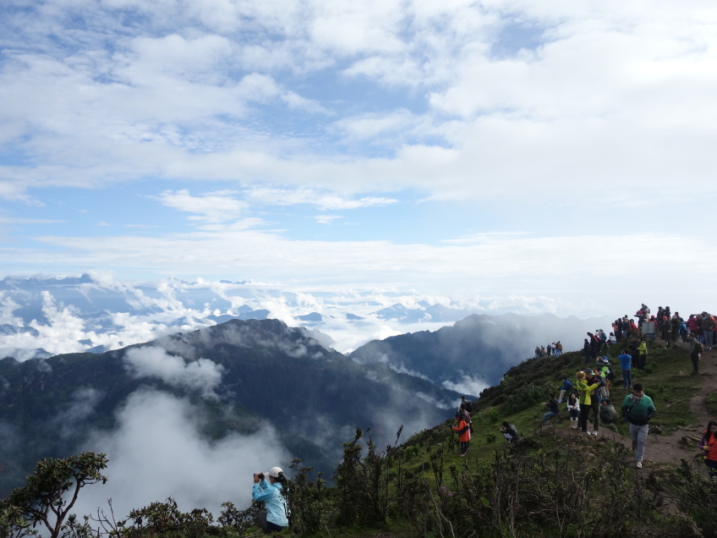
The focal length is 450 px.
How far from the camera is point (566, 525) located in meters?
6.95

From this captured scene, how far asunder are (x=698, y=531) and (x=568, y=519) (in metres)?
1.68

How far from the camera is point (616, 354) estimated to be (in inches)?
1188

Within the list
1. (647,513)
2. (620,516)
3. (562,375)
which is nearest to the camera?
(620,516)

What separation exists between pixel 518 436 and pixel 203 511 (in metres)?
10.3

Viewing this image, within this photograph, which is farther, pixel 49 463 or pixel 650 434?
pixel 650 434

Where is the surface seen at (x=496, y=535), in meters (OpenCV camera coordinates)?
(2.10, 4.08, 7.09)

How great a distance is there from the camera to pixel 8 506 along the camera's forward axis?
8.74 metres

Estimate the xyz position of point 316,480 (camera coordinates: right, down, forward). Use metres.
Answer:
(-0.88, 4.31, 9.20)

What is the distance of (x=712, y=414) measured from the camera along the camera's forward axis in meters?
17.2

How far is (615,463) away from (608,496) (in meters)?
1.19

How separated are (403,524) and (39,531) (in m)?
7.11

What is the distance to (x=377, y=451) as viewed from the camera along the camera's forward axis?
9845 mm

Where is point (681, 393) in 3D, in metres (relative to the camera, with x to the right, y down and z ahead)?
(13.33, 5.19, 19.70)

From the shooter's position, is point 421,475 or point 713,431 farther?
point 713,431

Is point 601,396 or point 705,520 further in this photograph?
point 601,396

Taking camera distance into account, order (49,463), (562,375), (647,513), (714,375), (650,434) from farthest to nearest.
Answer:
(562,375)
(714,375)
(650,434)
(49,463)
(647,513)

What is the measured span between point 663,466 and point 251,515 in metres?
10.7

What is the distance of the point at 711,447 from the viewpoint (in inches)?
439

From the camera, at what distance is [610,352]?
3108 centimetres

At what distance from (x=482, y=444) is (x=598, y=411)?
440cm

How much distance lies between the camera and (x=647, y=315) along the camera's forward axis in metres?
31.4

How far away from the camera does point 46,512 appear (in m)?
9.53
